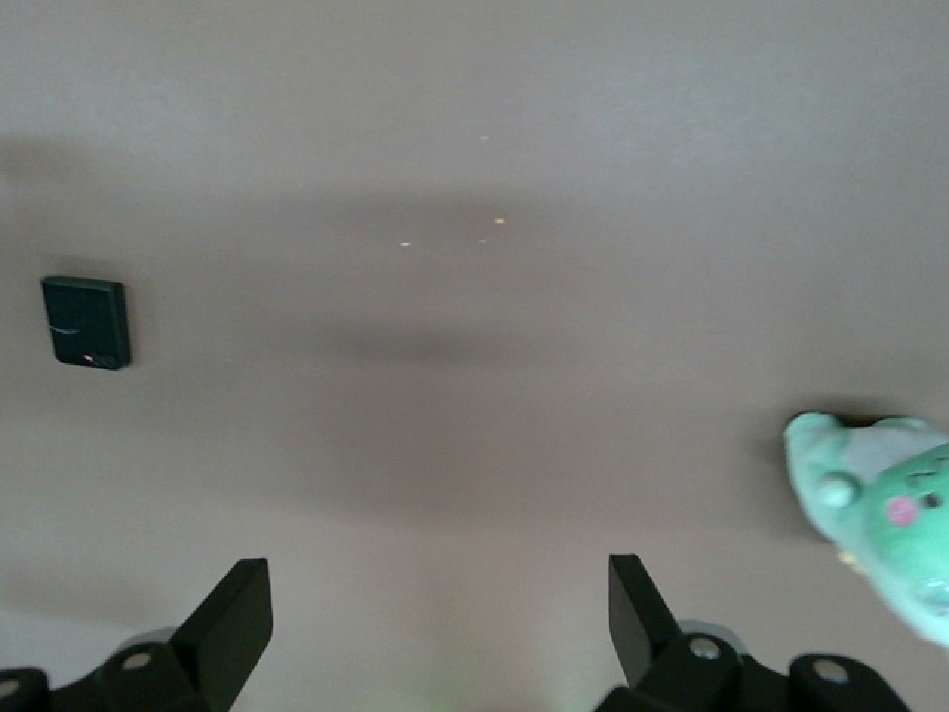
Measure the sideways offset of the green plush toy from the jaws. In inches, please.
10.5 inches right.
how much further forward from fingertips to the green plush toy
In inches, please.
Still 7.7 inches.
